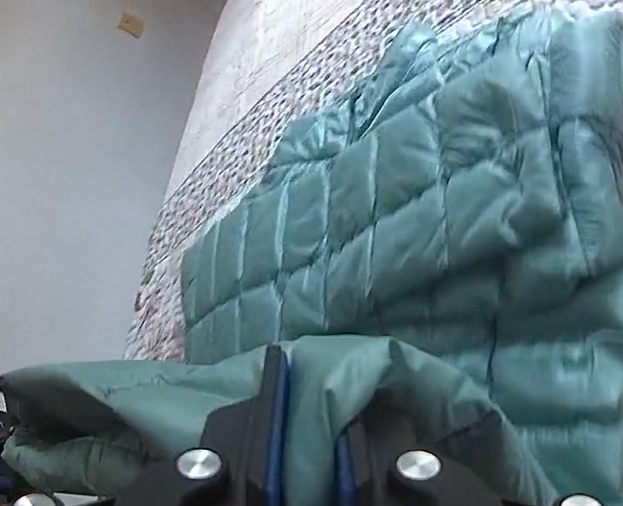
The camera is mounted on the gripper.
nearer to lens (the spot at pixel <235, 110> / the spot at pixel <261, 297>) - the spot at pixel <261, 297>
range to the spot at pixel <99, 327> - 1.3 m
the spot at pixel <55, 248> depth (from camera) - 1.3 m
range to the spot at pixel <34, 111> - 1.4 m
the spot at pixel <67, 46> rearward offset from the spot at pixel <599, 39> - 1.3 m
